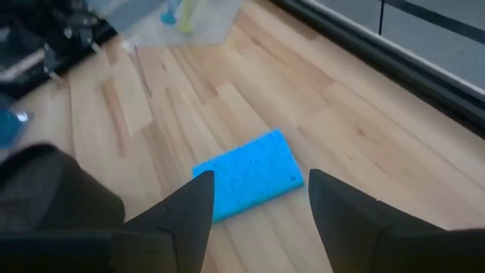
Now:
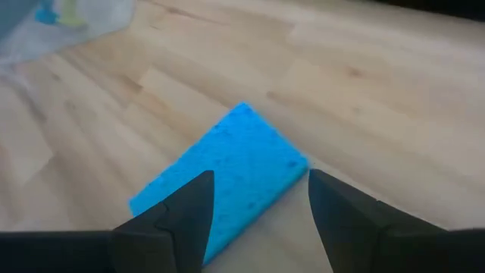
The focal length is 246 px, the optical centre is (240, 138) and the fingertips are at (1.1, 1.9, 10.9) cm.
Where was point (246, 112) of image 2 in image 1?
[278, 136]
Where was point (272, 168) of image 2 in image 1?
[280, 176]
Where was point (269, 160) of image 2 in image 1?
[280, 171]
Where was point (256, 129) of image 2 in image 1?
[280, 149]
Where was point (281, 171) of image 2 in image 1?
[285, 180]
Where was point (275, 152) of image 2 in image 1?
[285, 167]
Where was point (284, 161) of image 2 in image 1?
[289, 175]
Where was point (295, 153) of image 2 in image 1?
[297, 172]
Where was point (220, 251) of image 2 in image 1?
[234, 214]
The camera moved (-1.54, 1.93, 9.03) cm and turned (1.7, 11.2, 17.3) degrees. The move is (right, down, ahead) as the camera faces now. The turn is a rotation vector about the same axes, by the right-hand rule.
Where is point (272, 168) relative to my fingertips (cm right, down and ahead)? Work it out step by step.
Same point in image 1: (280, 176)
Lens distortion: small
Corrected for the turn = (280, 176) rotated by (-1.7, -11.2, -17.3) degrees = (243, 176)
Parallax in x = 243 - 272 = -29 px
Pixels from centre = 243 - 240 = 3 px
Depth = (focal length * move right - pixels from centre * move ahead) / parallax = (246 * (-1.54) - 3 * 9.03) / (-29) = (-378.84 - 27.09) / (-29) = -405.93 / (-29) = 14.0 cm
Right of the camera = (x - centre x) * depth / focal length = (272 - 240) * 14.0 / 246 = 1.8 cm
Down from the camera = (y - centre y) * depth / focal length = (168 - 138) * 14.0 / 246 = 1.7 cm
From the fingertips = (right, down, depth) - fingertips = (1.8, 1.7, 14.0) - (1.1, 1.9, 10.9) = (0.7, -0.2, 3.1) cm
Would the fingertips close on that exact spot? no
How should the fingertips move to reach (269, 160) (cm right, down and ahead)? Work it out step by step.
Same point in image 1: (280, 171)
Lens distortion: small
Corrected for the turn = (280, 171) rotated by (-1.7, -11.2, -17.3) degrees = (241, 172)
Parallax in x = 241 - 269 = -28 px
Pixels from centre = 241 - 240 = 1 px
Depth = (focal length * move right - pixels from centre * move ahead) / parallax = (246 * (-1.54) - 1 * 9.03) / (-28) = (-378.84 - 9.03) / (-28) = -387.87 / (-28) = 13.9 cm
Right of the camera = (x - centre x) * depth / focal length = (269 - 240) * 13.9 / 246 = 1.6 cm
Down from the camera = (y - centre y) * depth / focal length = (160 - 138) * 13.9 / 246 = 1.2 cm
From the fingertips = (right, down, depth) - fingertips = (1.6, 1.2, 13.9) - (1.1, 1.9, 10.9) = (0.5, -0.7, 3.0) cm
Would the fingertips close on that exact spot? no
